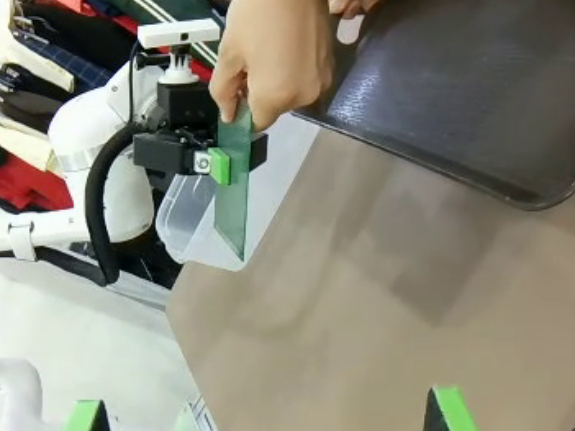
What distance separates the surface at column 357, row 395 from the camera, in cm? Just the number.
55.0

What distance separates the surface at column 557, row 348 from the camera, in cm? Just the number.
39.3

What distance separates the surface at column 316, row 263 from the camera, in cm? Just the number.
70.6

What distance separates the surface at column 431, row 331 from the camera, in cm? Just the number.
50.6

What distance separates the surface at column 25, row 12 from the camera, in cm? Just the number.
172.0

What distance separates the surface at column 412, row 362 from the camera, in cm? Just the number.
51.0

